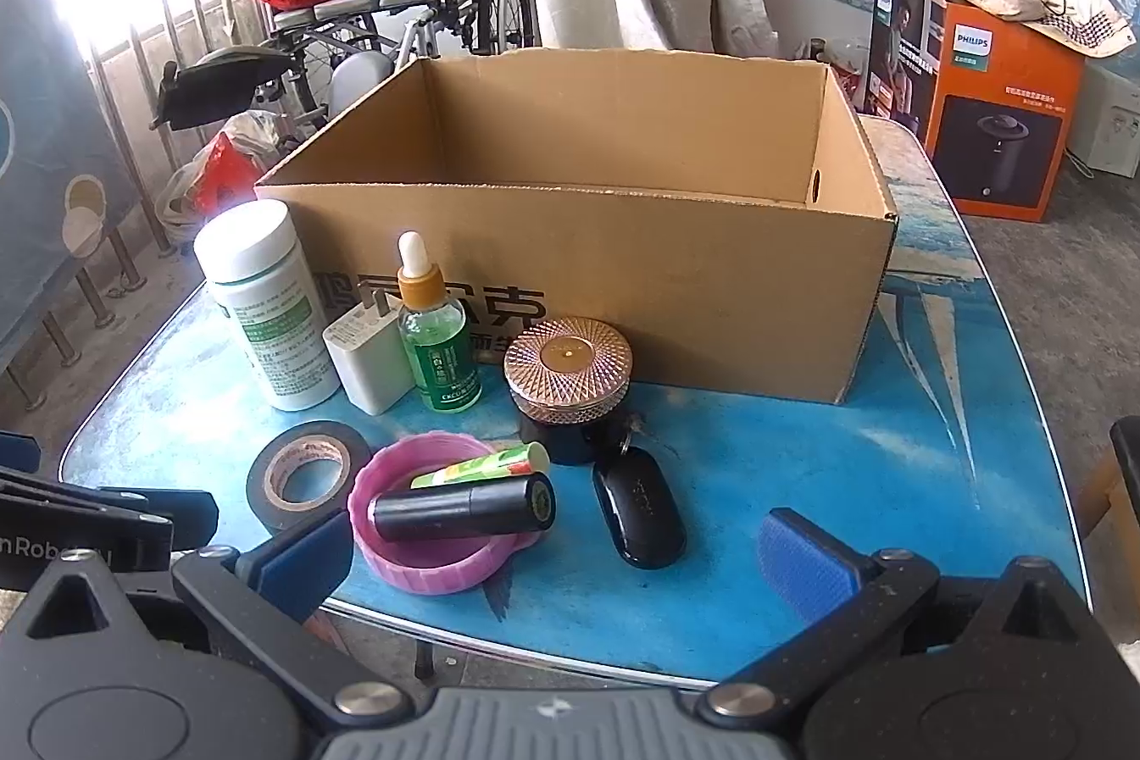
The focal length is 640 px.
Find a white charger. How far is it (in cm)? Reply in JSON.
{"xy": [369, 355], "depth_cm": 31.2}
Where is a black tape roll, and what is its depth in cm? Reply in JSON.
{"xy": [304, 470], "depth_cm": 30.8}
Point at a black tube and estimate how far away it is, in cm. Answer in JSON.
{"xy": [460, 509], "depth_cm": 24.7}
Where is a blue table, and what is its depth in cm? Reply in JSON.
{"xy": [842, 474], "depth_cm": 28.3}
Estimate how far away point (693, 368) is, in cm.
32.0
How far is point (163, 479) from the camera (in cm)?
31.0
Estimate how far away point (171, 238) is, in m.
1.510
